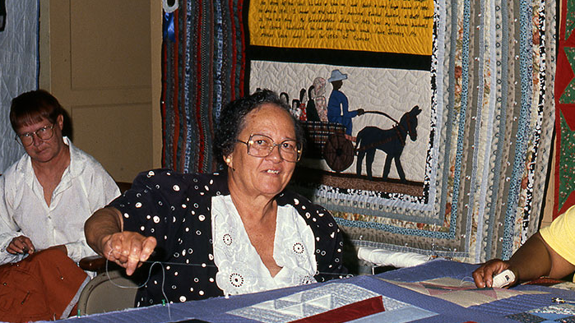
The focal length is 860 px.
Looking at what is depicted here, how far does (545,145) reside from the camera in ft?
11.5

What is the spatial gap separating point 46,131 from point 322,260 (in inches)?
66.9

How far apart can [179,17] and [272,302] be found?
113 inches

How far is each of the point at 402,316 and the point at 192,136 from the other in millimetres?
2878

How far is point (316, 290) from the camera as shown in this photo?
233 cm

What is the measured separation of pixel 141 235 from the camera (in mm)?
2332

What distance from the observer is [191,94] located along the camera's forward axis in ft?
15.8

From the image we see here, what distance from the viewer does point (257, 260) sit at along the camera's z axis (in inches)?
104

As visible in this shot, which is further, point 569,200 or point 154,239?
point 569,200

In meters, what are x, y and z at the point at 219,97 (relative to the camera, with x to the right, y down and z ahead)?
(-0.37, -0.35, 4.67)

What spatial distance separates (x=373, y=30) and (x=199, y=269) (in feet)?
6.04

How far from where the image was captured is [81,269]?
3.51 meters

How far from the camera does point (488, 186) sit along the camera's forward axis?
12.0 ft

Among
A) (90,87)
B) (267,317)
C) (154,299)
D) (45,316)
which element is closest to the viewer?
(267,317)

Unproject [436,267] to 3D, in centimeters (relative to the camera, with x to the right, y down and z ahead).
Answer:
(48, 34, 271)

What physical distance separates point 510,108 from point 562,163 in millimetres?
325

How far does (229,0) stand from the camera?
4572mm

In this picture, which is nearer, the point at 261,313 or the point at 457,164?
the point at 261,313

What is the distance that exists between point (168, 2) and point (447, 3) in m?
1.76

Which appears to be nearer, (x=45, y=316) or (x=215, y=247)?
(x=215, y=247)

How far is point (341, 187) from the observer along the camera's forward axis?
4.19 meters

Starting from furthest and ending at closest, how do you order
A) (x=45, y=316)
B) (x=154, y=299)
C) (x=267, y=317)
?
(x=45, y=316)
(x=154, y=299)
(x=267, y=317)

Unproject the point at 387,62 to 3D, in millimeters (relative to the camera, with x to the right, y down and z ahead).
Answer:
(466, -462, 3992)
